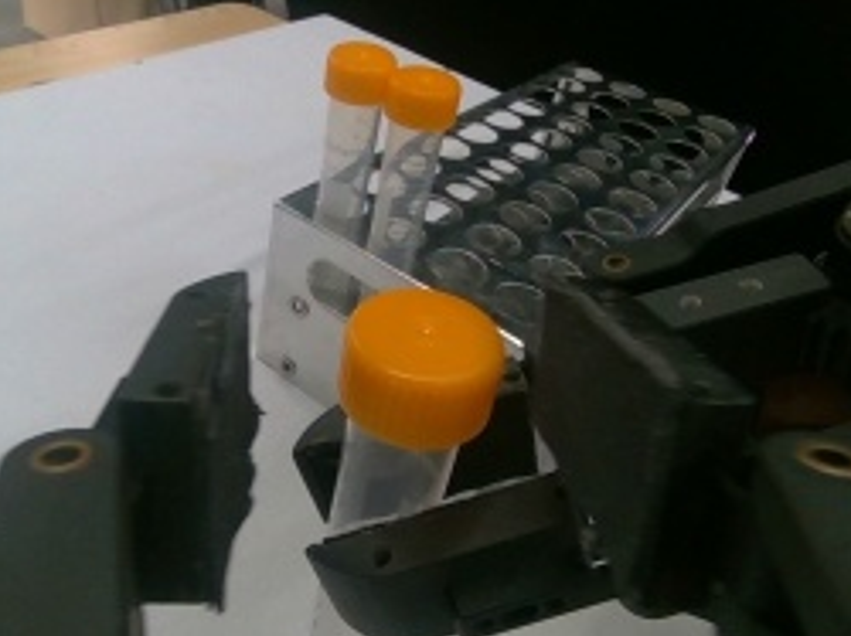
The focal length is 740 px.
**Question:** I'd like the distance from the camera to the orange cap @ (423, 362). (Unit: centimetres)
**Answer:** 9.5 cm

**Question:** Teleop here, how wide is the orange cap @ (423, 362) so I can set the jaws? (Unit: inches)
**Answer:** 0.8 in

